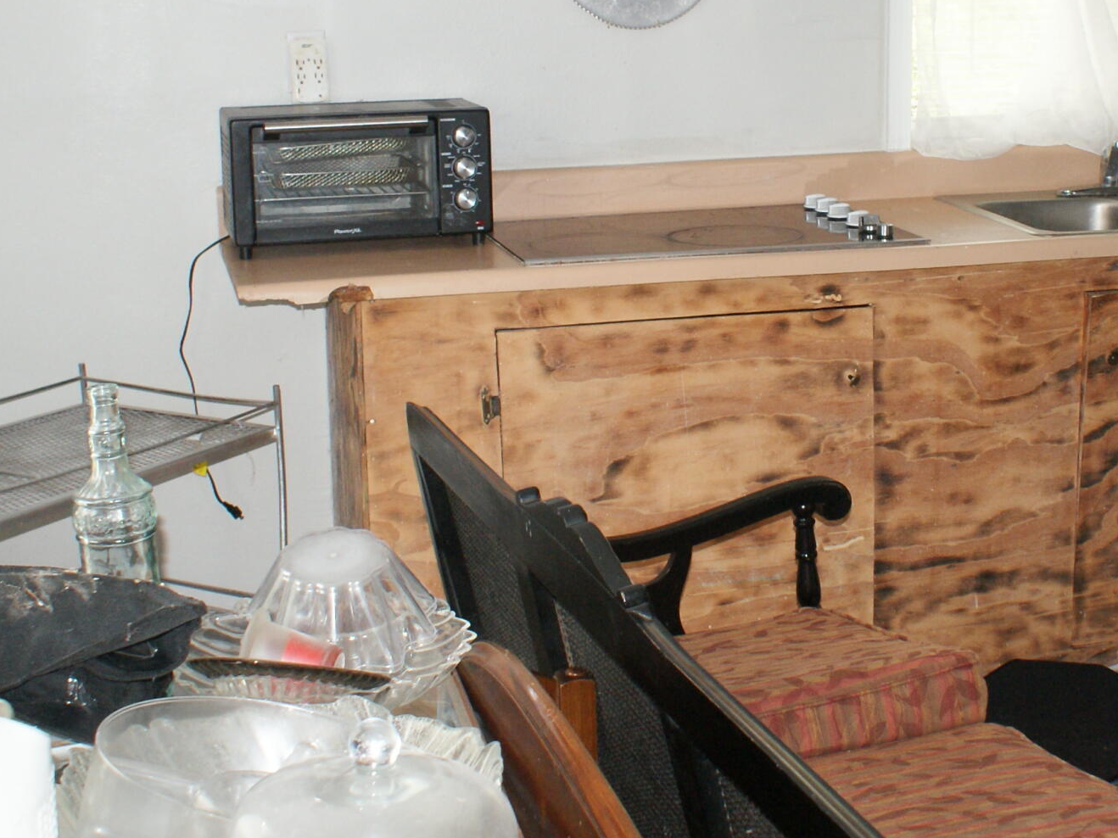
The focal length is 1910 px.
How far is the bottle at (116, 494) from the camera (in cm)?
200.2
